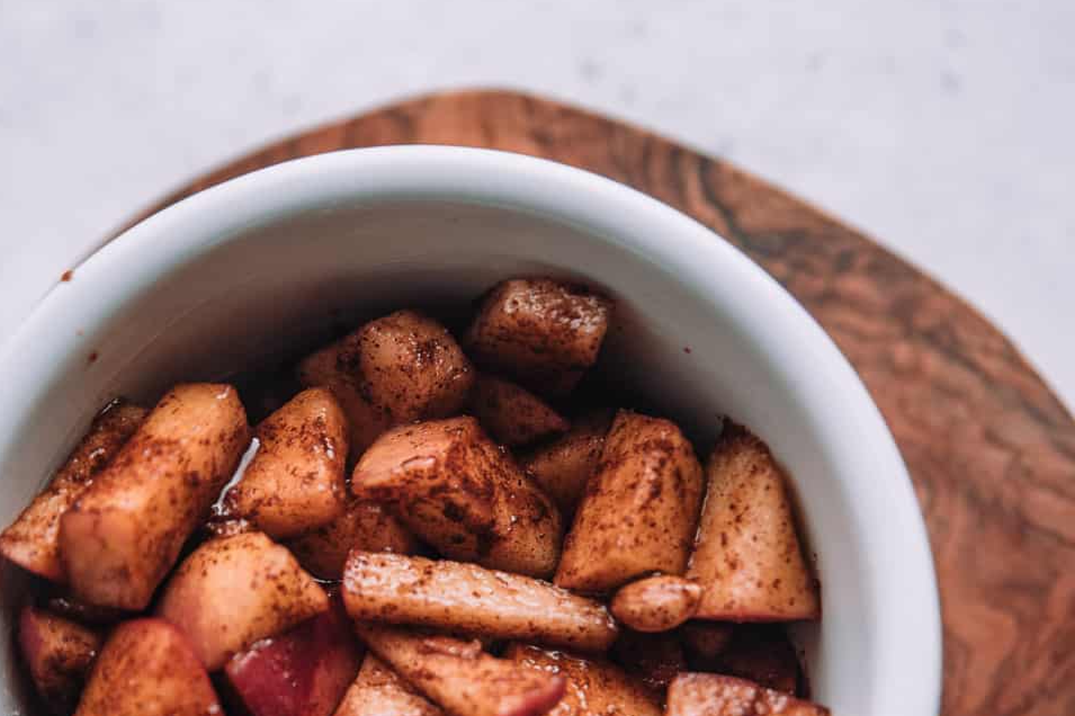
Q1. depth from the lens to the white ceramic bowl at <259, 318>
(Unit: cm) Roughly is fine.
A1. About 29 cm.

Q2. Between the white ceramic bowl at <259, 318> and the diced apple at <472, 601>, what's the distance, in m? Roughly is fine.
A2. About 0.05 m.

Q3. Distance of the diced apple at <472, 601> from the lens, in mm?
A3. About 275 mm.

